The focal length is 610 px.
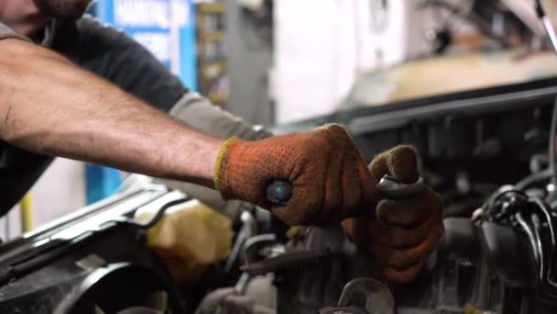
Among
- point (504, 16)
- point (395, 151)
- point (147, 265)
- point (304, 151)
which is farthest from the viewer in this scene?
point (504, 16)

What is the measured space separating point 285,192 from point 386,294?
247 millimetres

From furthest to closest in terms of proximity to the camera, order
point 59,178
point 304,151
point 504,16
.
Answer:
point 504,16 → point 59,178 → point 304,151

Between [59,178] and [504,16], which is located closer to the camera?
[59,178]

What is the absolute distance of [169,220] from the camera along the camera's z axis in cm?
124

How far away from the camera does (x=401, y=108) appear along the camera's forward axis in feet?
6.31

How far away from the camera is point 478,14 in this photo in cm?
362

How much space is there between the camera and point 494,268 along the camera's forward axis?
93 centimetres

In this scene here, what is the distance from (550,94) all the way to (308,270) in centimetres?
114

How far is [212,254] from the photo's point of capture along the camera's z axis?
1.32 meters

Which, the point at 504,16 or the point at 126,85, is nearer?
the point at 126,85

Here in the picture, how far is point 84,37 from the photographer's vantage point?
147 cm

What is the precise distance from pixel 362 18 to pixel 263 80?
132cm

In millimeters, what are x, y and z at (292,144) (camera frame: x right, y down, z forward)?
(17, -14, 713)

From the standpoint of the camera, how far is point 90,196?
8.32 feet

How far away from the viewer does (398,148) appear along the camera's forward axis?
0.86 meters

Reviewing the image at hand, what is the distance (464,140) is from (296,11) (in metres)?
3.29

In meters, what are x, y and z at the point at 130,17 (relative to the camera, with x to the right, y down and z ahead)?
(-0.72, -0.68, 2.98)

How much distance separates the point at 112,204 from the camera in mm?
1312

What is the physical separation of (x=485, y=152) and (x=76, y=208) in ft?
5.03

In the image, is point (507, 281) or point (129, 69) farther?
point (129, 69)

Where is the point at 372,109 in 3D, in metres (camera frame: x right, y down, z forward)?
(0.30, -0.15, 1.99)

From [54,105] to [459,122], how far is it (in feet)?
4.46
